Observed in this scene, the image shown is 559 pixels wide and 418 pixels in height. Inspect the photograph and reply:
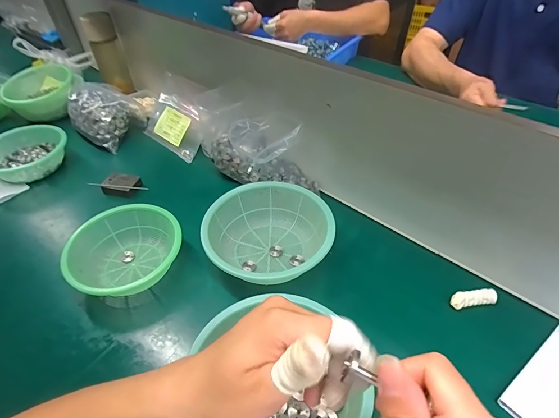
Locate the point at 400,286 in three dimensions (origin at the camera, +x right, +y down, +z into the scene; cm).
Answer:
(17.5, 11.5, 49.5)

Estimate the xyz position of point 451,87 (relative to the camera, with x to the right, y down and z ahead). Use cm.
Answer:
(39.7, -27.8, 82.8)

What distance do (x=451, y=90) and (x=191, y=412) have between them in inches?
34.21

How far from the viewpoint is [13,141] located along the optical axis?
71.9 cm

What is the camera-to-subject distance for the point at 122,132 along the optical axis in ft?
2.578

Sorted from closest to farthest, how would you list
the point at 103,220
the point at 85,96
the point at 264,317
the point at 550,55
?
the point at 264,317 → the point at 103,220 → the point at 85,96 → the point at 550,55

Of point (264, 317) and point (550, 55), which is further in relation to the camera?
point (550, 55)

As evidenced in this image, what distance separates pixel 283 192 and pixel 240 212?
0.079m

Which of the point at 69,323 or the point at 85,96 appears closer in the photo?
the point at 69,323

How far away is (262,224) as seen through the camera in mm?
579

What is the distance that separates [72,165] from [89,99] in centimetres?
15.9

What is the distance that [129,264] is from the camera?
1.712 ft

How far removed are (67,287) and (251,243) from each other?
0.932 feet

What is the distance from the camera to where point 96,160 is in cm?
75.6

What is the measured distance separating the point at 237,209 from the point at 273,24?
0.707 meters

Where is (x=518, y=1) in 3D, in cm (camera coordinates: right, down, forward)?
(59.1, -51.1, 90.9)

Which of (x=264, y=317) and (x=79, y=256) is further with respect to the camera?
(x=79, y=256)

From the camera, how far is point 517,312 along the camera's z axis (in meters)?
0.447

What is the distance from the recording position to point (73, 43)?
1118mm

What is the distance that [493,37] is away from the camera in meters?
0.967

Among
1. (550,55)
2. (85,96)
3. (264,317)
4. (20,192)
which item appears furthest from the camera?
(550,55)

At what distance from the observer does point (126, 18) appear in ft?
2.890

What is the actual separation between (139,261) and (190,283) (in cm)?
10.0
